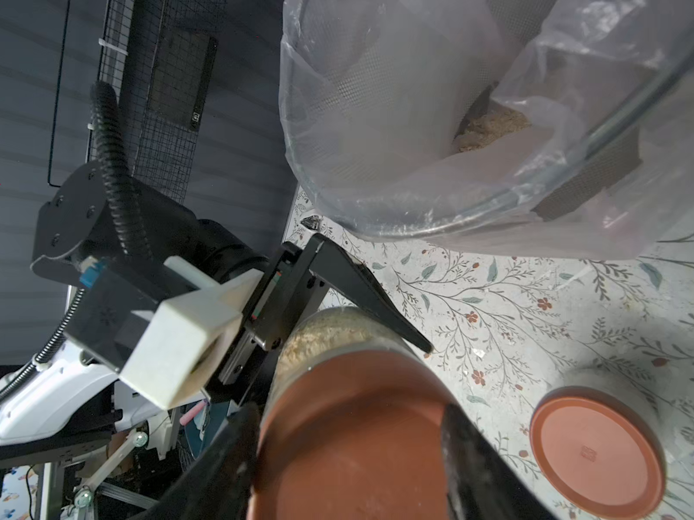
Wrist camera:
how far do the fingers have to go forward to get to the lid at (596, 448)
76 mm.

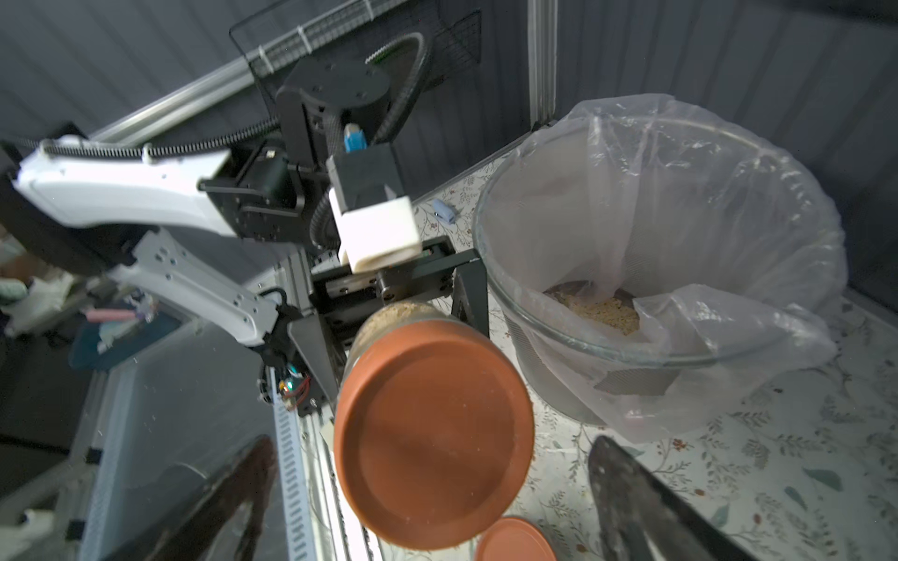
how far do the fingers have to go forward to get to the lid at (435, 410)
23 mm.

